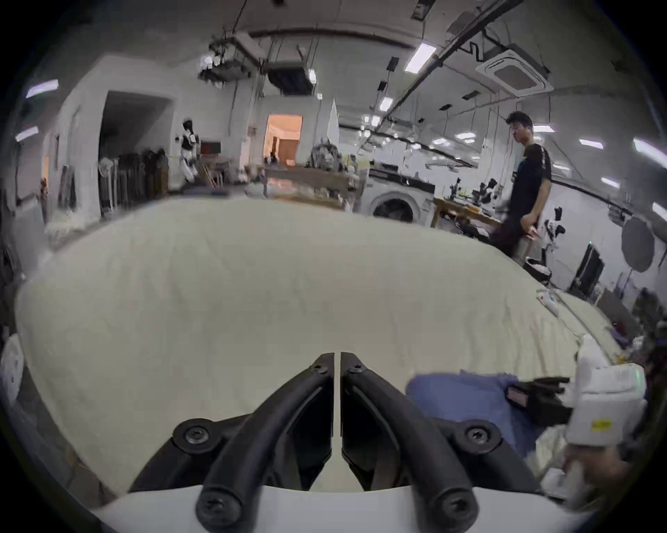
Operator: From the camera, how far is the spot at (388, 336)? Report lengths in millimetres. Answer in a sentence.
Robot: The depth of the spot at (388, 336) is 291 mm.
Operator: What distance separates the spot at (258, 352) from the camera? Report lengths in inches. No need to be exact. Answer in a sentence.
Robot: The distance from the camera to the spot at (258, 352) is 9 in.
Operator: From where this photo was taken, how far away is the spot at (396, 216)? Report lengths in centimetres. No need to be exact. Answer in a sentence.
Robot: From where the picture was taken, the spot at (396, 216) is about 156 cm away.
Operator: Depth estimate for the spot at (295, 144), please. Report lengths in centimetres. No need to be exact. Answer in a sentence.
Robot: Along the camera's viewing axis, the spot at (295, 144) is 548 cm out.
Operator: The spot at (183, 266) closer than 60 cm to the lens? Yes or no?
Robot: yes
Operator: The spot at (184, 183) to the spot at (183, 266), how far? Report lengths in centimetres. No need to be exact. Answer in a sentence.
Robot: Between the spot at (184, 183) and the spot at (183, 266), the distance is 364 cm.
